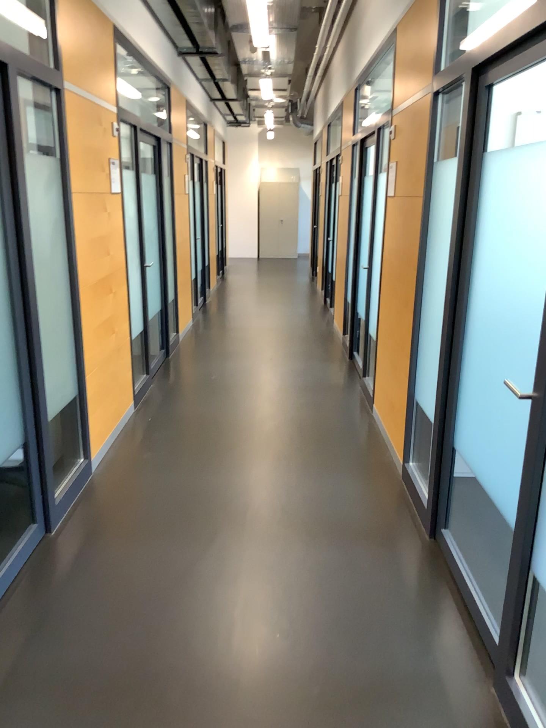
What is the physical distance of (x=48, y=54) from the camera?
2908mm

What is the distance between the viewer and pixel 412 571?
2.62 meters

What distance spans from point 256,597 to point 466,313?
1430mm

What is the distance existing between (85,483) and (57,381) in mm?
657

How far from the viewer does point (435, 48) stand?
2.91 meters

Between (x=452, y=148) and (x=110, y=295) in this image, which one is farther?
(x=110, y=295)

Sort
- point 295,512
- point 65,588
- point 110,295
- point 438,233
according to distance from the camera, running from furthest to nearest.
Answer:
point 110,295 > point 295,512 > point 438,233 > point 65,588

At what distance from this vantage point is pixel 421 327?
3.17m

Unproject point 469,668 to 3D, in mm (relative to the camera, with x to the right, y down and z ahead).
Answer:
(682, 1079, 2088)

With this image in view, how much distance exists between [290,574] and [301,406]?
213cm

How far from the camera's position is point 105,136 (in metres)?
3.76

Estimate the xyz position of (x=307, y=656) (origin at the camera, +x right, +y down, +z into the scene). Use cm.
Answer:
(12, 106, 213)

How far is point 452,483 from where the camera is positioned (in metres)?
3.31

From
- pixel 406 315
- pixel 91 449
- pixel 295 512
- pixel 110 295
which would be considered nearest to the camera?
pixel 295 512

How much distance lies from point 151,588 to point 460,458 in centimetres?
142

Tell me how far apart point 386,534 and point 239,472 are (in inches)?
39.3

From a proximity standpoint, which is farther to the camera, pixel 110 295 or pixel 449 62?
pixel 110 295

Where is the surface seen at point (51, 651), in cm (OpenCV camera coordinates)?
(-78, 105, 215)

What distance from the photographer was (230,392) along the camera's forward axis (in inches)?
196

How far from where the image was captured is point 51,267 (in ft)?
9.88

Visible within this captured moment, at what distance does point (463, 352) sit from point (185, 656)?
1573 millimetres

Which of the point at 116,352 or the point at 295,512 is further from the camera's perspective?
the point at 116,352

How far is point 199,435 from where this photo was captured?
13.5ft
